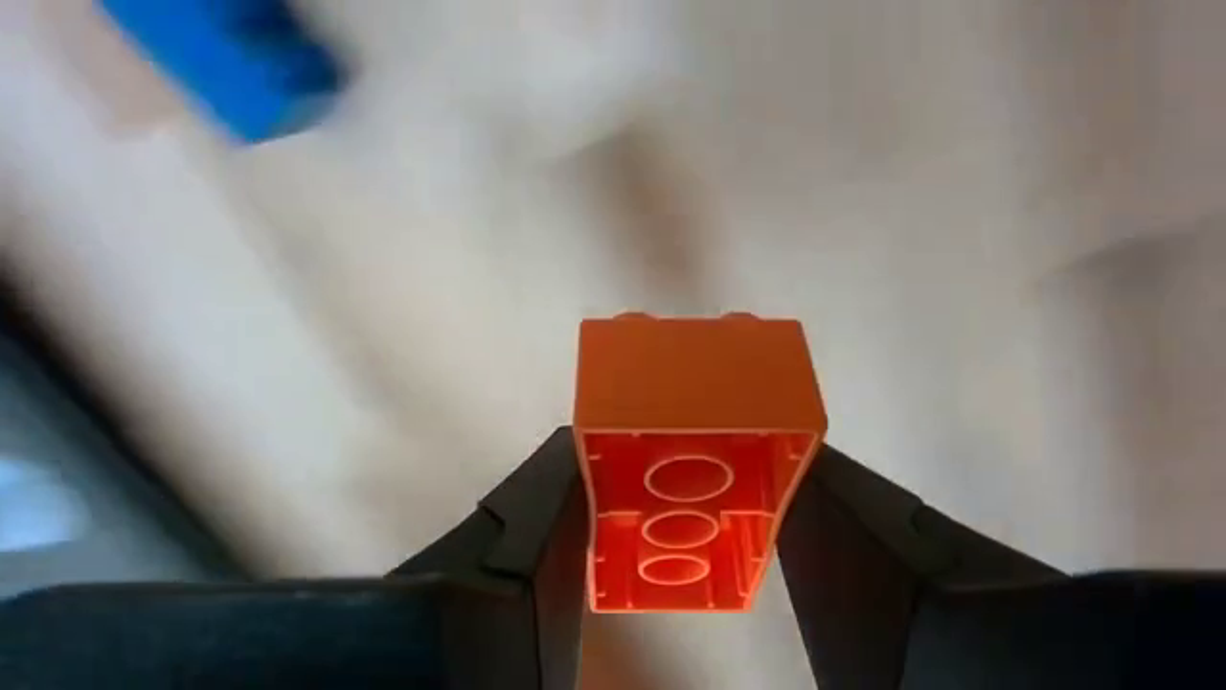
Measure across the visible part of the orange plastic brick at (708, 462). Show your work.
Real size ≈ 2.9 cm
Edge pixels: (581, 462), (811, 462)
Size in the image = 811 - 581 = 230 px
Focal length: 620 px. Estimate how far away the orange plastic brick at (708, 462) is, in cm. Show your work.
Depth = focal length × real size / size in the image = 620 × 2.9 / 230 = 7.8 cm
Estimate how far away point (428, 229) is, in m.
0.19
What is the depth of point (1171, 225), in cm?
17.7
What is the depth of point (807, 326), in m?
0.20
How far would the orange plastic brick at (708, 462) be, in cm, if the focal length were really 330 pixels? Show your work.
Depth = focal length × real size / size in the image = 330 × 2.9 / 230 = 4.2 cm
